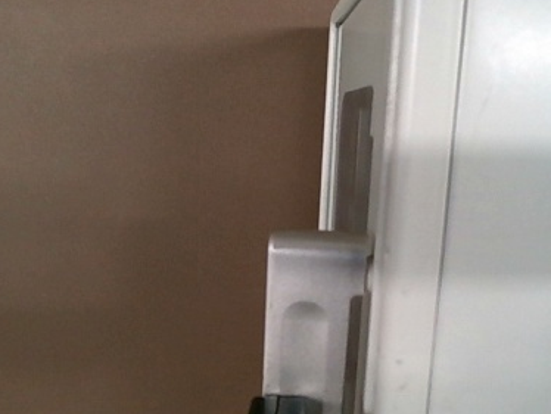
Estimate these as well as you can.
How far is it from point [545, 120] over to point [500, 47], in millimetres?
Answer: Around 19 millimetres, point to point.
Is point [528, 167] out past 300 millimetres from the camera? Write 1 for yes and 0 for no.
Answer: 0
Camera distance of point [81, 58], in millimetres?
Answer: 321 millimetres.
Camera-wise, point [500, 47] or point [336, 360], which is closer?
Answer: Point [500, 47] sits closer.
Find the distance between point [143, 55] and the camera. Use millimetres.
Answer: Looks like 321 millimetres.
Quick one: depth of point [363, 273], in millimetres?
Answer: 145 millimetres from the camera.
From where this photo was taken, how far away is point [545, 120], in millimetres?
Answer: Looks like 121 millimetres.
